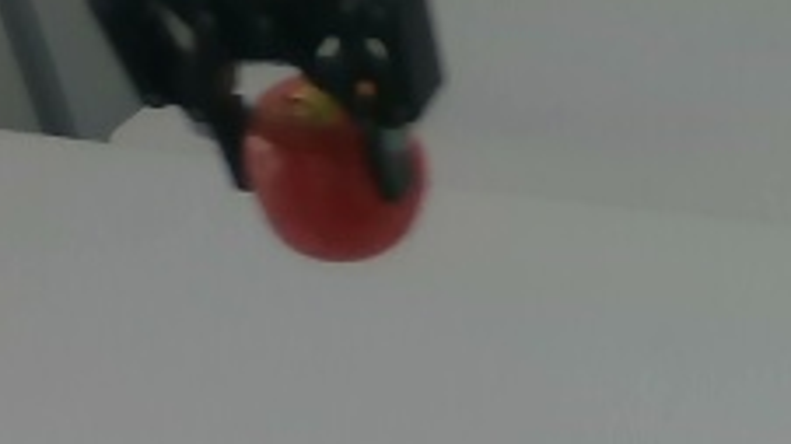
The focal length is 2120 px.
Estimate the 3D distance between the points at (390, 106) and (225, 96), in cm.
8.4
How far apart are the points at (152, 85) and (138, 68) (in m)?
0.009
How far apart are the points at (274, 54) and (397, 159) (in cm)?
6.5
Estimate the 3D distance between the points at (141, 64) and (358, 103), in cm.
9.8
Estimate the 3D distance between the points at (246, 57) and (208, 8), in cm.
2.9
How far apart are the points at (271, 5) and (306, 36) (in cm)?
1.8
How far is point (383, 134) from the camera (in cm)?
85.7
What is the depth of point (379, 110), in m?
0.84
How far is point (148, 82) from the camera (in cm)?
87.5
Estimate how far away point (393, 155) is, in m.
0.86
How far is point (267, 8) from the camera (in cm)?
81.8
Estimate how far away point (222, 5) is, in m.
0.83
